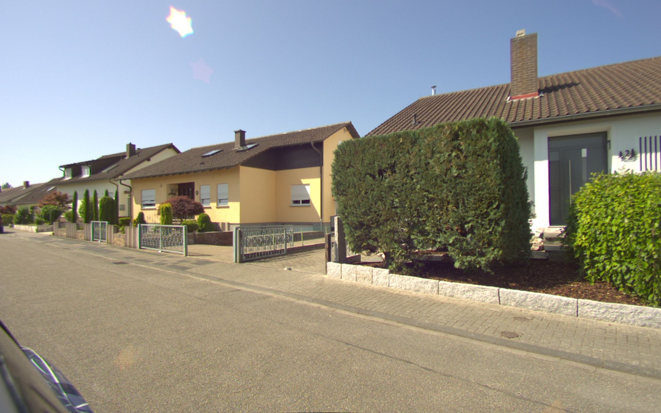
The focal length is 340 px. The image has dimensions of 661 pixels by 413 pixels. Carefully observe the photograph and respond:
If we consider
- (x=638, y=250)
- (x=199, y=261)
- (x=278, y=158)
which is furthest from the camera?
(x=278, y=158)

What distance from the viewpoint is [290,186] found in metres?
21.5

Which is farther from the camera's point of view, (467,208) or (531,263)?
(531,263)

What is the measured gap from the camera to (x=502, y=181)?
17.7ft

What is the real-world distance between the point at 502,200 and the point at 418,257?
195 cm

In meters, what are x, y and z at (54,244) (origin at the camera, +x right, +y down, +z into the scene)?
(-14.42, 2.04, 18.30)

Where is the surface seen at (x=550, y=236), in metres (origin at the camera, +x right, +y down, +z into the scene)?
(5.16, 0.69, 7.87)

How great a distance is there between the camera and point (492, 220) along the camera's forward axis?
218 inches

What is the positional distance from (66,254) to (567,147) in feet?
58.3

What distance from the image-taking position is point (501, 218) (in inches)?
219

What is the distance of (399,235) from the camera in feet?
21.8

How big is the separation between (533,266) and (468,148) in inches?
98.4

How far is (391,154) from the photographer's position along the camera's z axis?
22.0ft

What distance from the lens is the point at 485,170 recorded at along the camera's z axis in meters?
5.53

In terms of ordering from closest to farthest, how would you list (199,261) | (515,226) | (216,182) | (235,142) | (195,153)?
(515,226) < (199,261) < (216,182) < (235,142) < (195,153)

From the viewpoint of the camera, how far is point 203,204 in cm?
2123

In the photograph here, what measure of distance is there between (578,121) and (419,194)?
5.73 m

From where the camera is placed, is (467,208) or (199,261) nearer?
(467,208)

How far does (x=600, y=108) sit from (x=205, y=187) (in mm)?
19066

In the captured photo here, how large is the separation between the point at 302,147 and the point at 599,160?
14.9 m

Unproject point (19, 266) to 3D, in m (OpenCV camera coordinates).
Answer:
(-9.00, 1.75, 10.12)

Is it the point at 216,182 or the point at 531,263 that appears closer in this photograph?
the point at 531,263

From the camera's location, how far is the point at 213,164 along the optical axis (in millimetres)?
20656
